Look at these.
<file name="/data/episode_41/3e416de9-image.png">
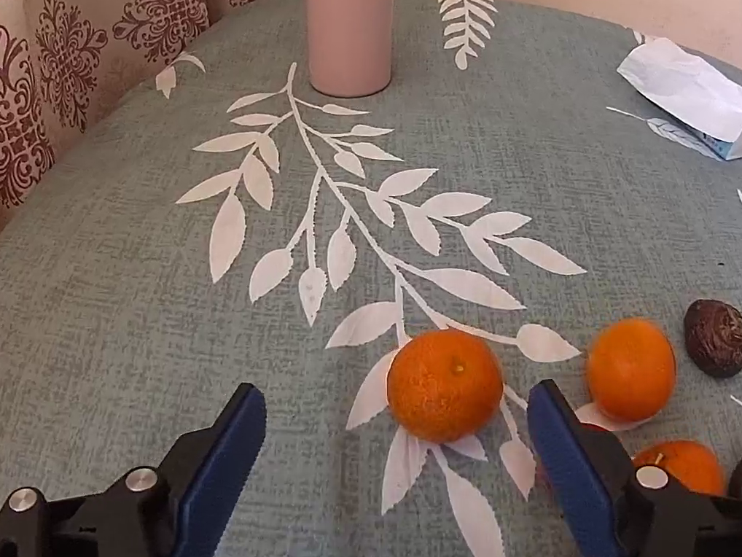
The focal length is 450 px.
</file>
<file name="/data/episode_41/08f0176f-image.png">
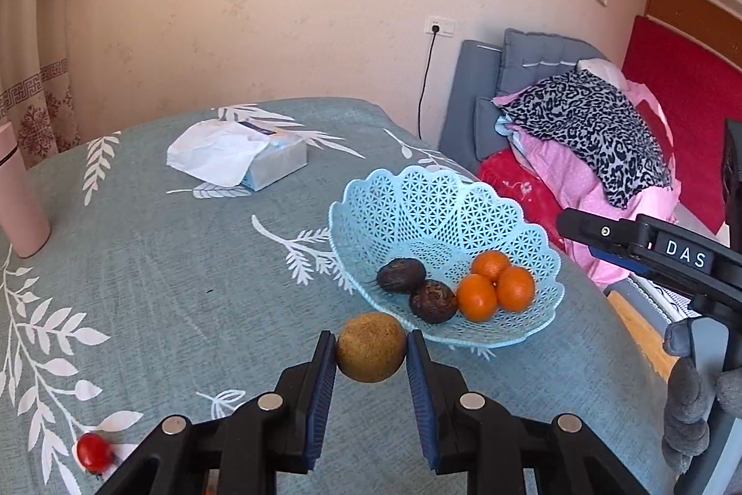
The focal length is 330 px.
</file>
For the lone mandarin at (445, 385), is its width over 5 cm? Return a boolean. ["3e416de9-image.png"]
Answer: false
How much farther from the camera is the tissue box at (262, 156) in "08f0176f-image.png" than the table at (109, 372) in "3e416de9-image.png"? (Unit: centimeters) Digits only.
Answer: 19.1
